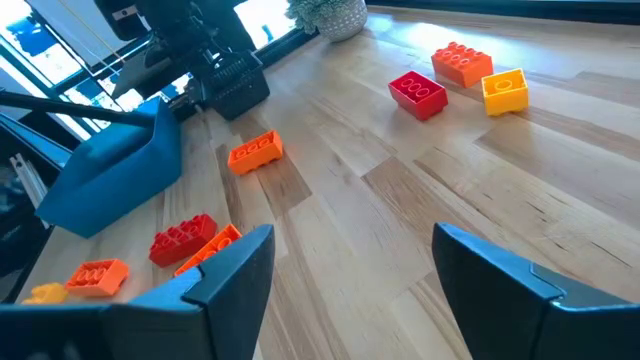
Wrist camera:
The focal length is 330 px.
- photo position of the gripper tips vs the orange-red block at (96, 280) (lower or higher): Higher.
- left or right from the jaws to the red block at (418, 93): Right.
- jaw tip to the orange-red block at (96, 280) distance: 34.2 cm.
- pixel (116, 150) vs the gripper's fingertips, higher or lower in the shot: Higher.
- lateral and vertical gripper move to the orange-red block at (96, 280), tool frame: 24.7 cm to the left / 15.7 cm down.
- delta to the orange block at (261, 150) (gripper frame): 8.6 cm to the left / 4.5 cm down / 27.0 cm forward.
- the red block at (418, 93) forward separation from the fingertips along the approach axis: 23.8 cm.
